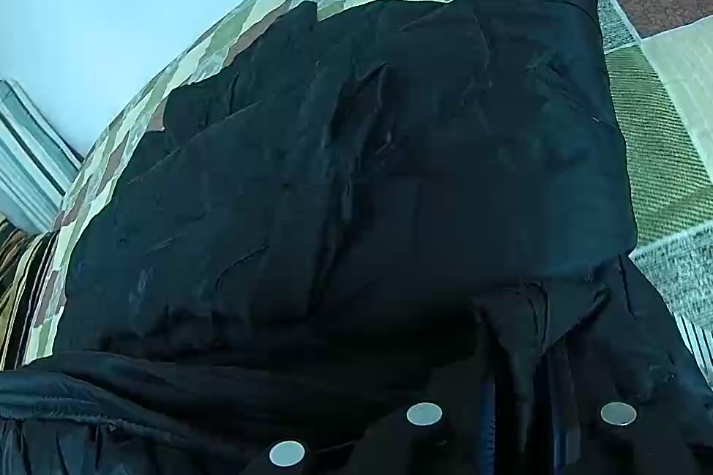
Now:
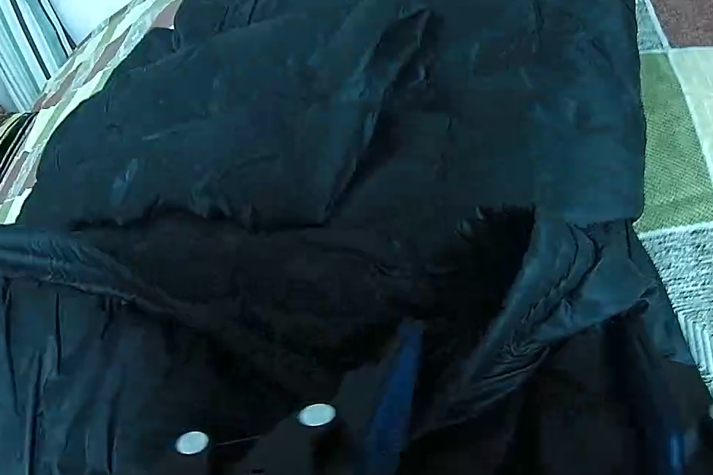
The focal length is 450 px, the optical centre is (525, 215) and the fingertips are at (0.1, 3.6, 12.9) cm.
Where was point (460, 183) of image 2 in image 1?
[437, 248]
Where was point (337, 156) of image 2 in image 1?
[314, 242]
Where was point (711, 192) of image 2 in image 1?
[709, 186]
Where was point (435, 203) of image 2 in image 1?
[413, 274]
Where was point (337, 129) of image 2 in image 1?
[310, 215]
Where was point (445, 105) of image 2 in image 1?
[413, 167]
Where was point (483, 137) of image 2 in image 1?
[453, 194]
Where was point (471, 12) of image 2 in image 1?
[427, 58]
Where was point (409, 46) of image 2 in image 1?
[371, 110]
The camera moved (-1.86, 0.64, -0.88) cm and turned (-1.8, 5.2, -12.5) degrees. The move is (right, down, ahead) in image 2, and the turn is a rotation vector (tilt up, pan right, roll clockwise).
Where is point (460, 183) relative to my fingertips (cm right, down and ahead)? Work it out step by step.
In image 1: (437, 248)
Lens distortion: small
Corrected for the turn = (437, 248) rotated by (1.8, -5.2, 12.5) degrees = (390, 210)
Parallax in x = 390 - 460 = -70 px
Pixels from centre = 390 - 525 = -135 px
Depth = (focal length * move right - pixels from centre * move ahead) / parallax = (450 * (-1.86) - (-135) * (-0.88)) / (-70) = (-837 - 118.8) / (-70) = -955.8 / (-70) = 13.7 cm
Right of the camera = (x - centre x) * depth / focal length = (460 - 525) * 13.7 / 450 = -2.0 cm
Down from the camera = (y - centre y) * depth / focal length = (183 - 215) * 13.7 / 450 = -1.0 cm
Offset = (right, down, depth) - fingertips = (-2.0, -1.0, 13.7) - (0.1, 3.6, 12.9) = (-2.1, -4.6, 0.8) cm
Between the fingers? no
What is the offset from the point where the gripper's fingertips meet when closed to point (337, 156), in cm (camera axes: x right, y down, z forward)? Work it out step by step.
In image 1: (314, 242)
Lens distortion: significant, but it mostly cancels in the depth
Corrected for the turn = (314, 242) rotated by (1.8, -5.2, 12.5) degrees = (263, 176)
Parallax in x = 263 - 337 = -74 px
Pixels from centre = 263 - 525 = -262 px
Depth = (focal length * move right - pixels from centre * move ahead) / parallax = (450 * (-1.86) - (-262) * (-0.88)) / (-74) = (-837 - 230.56) / (-74) = -1067.56 / (-74) = 14.4 cm
Right of the camera ~ -6.5 cm
Down from the camera ~ -2.1 cm
Offset = (right, down, depth) - fingertips = (-6.5, -2.1, 14.4) - (0.1, 3.6, 12.9) = (-6.6, -5.7, 1.5) cm
Between the fingers? no
